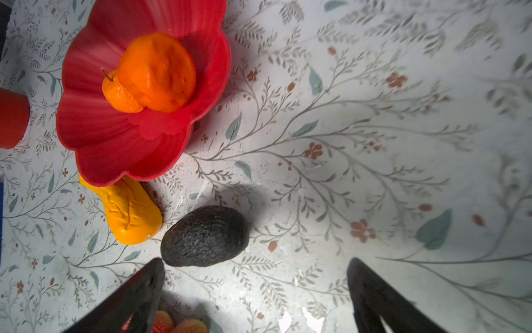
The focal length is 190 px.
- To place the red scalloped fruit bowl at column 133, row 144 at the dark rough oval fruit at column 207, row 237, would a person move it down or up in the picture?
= down
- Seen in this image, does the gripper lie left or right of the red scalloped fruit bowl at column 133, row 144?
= right
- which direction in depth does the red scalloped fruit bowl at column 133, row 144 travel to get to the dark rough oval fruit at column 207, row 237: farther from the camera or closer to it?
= closer
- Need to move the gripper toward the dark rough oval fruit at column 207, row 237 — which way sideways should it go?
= left
